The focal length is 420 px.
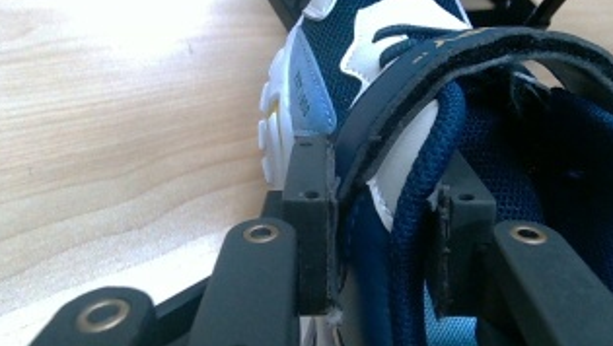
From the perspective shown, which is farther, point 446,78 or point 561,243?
point 446,78

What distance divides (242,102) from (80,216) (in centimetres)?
10.0

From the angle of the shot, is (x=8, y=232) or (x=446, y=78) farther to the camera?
(x=8, y=232)

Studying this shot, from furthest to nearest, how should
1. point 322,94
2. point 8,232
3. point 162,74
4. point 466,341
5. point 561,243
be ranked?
point 162,74, point 8,232, point 322,94, point 466,341, point 561,243

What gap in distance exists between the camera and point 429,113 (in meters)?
0.090

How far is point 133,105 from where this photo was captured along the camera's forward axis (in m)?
0.220

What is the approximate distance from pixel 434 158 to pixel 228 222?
0.430ft

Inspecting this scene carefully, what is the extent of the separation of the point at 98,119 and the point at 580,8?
0.500m

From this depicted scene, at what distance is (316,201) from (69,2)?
23.4cm

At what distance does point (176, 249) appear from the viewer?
0.185 m

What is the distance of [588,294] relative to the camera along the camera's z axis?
5.7 cm

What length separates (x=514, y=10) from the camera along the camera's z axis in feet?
1.223

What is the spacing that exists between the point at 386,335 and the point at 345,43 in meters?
0.103

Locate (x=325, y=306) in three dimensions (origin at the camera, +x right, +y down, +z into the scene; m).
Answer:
(0.004, 0.026, 0.082)

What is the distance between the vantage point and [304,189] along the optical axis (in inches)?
3.42

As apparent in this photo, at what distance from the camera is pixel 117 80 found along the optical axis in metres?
0.227

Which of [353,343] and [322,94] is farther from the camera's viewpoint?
[322,94]

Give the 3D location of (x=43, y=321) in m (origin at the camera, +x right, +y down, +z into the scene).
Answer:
(-0.094, 0.054, 0.159)

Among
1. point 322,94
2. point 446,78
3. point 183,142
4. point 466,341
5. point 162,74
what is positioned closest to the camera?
point 446,78

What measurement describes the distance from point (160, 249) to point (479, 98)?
140 mm

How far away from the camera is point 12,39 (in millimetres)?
223

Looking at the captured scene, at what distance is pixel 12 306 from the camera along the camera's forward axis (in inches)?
6.26

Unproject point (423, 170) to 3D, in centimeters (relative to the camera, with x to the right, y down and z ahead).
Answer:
(2.4, -0.1, 8.6)
